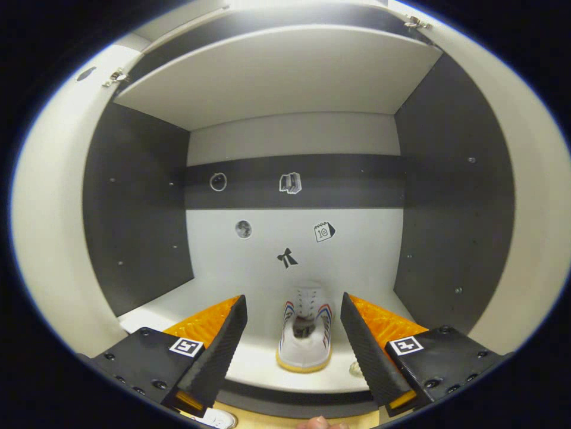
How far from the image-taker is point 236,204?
396 millimetres

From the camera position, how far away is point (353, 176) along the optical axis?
0.35 m

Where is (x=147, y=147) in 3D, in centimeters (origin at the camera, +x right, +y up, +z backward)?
(-27.6, 15.3, -28.1)

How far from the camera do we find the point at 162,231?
343mm

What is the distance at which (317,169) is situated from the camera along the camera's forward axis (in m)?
0.36

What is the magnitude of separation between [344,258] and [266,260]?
164 millimetres

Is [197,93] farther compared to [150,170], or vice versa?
[150,170]

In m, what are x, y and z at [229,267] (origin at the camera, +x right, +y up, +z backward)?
(-0.129, -0.138, -0.409)

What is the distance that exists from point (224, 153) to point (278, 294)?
376mm

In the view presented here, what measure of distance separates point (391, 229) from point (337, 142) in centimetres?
22.7

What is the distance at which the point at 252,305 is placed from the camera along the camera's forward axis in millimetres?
334

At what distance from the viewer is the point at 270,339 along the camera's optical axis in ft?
0.72

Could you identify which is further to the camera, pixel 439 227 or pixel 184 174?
pixel 184 174

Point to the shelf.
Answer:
(256, 364)

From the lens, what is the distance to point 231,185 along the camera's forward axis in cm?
39.6

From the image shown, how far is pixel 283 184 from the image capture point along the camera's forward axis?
375 millimetres

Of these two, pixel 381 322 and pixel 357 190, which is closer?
pixel 381 322

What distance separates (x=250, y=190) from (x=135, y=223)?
0.809 ft
